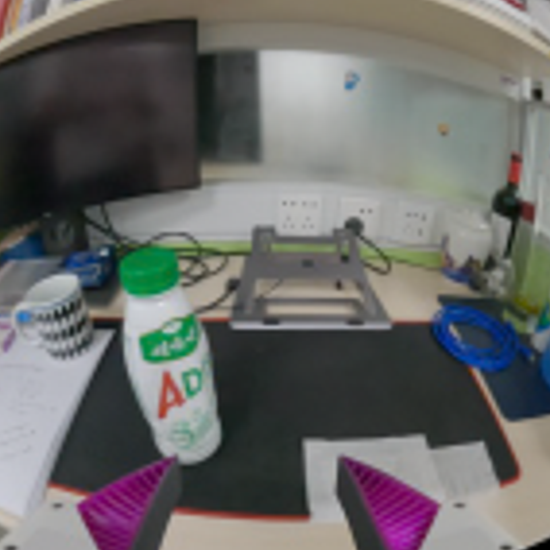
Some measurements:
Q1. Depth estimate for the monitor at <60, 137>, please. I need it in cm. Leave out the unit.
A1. 44.5

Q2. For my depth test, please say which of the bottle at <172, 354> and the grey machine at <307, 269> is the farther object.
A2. grey machine

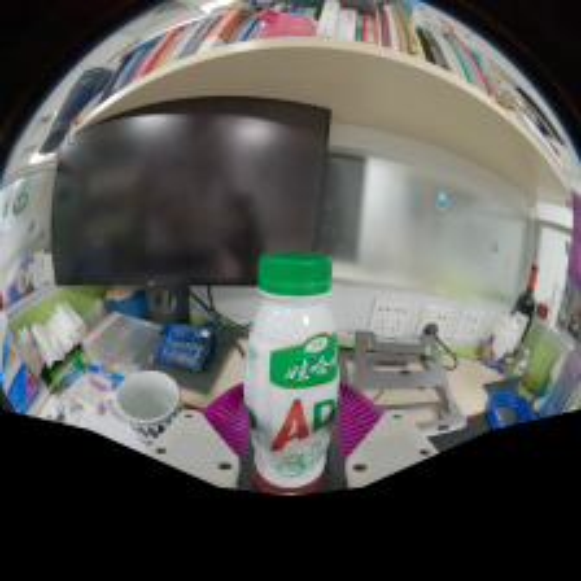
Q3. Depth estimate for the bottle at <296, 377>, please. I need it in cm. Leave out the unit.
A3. 9.5

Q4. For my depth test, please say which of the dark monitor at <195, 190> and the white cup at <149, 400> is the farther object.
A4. dark monitor

